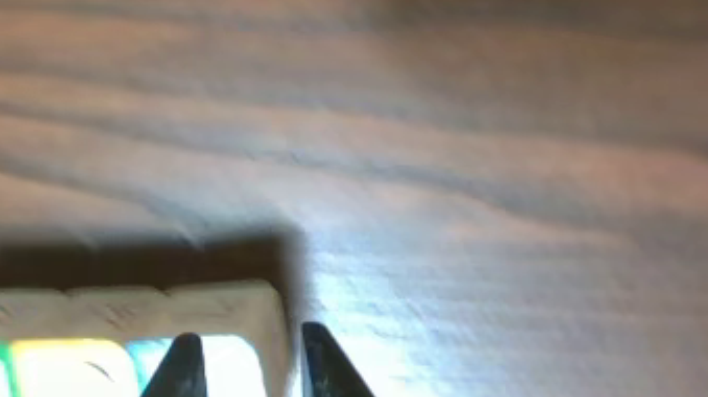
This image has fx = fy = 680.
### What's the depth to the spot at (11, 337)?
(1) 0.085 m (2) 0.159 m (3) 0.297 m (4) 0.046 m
(2) 0.159 m

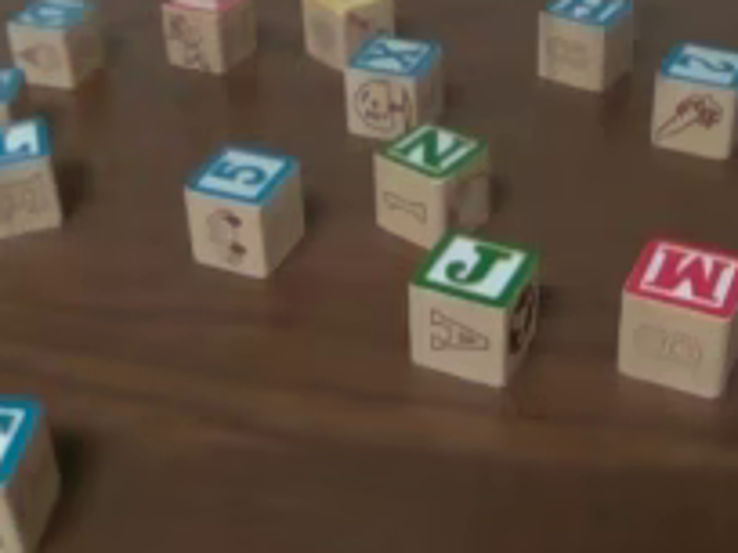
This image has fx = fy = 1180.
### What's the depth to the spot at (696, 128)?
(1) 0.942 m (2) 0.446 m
(2) 0.446 m

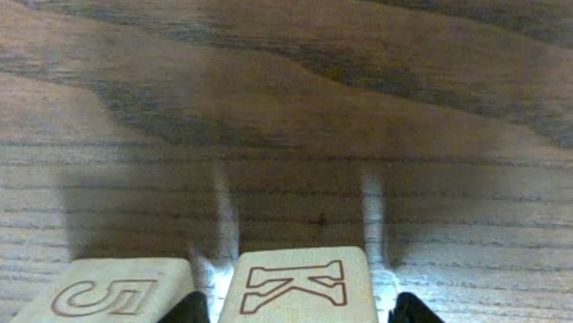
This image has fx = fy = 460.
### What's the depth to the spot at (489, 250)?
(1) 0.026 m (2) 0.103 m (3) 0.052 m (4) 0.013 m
(2) 0.103 m

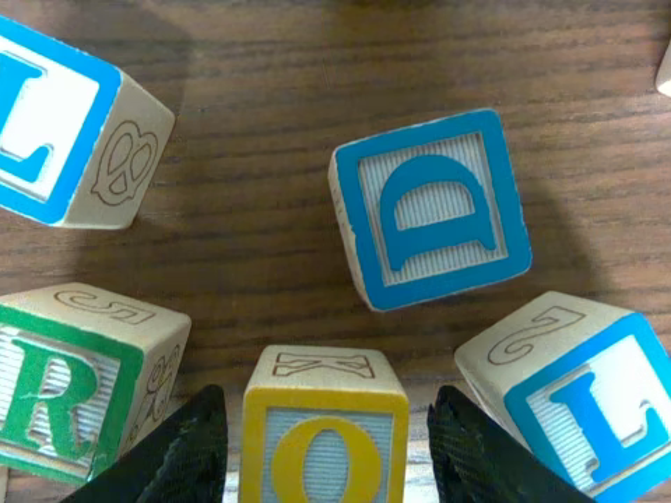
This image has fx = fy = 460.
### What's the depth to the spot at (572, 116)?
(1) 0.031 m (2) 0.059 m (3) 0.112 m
(3) 0.112 m

